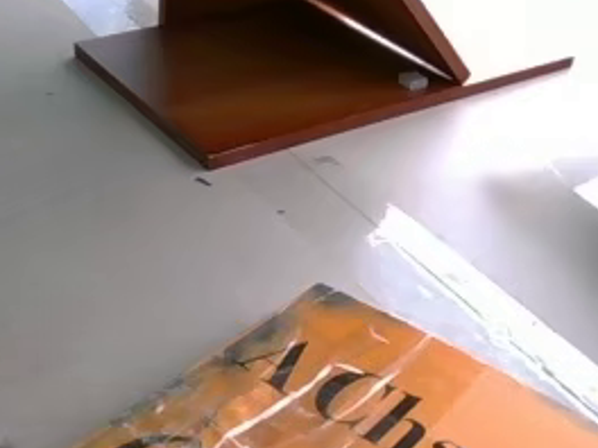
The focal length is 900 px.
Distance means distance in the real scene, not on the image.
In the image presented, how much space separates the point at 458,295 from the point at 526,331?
0.030 meters

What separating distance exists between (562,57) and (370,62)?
119mm

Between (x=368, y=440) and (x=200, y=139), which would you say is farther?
(x=200, y=139)

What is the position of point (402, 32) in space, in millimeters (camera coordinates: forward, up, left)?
(507, 106, -57)

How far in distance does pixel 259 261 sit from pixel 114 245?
0.061 metres

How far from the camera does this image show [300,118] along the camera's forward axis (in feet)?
1.513

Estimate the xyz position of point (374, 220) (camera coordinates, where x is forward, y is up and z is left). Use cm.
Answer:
(40.4, 0.1, -3.3)

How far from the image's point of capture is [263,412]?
275mm

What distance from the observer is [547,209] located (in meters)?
0.422

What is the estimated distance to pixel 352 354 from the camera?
0.300 m

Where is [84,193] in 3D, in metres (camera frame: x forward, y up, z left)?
(0.403, 0.014, 0.097)

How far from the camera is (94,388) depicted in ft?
0.995

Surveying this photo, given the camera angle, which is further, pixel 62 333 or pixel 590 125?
pixel 590 125

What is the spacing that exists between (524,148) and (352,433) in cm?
24.6

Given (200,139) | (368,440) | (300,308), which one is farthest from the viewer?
(200,139)

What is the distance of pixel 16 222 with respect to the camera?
1.246 ft

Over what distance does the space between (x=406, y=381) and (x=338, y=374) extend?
2.2cm

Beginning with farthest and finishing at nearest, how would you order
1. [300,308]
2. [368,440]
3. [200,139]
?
[200,139]
[300,308]
[368,440]

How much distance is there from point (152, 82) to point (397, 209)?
0.158 meters

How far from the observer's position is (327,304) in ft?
1.053

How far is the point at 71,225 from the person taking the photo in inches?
15.03

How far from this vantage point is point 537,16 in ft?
2.042

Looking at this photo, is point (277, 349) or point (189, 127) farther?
point (189, 127)
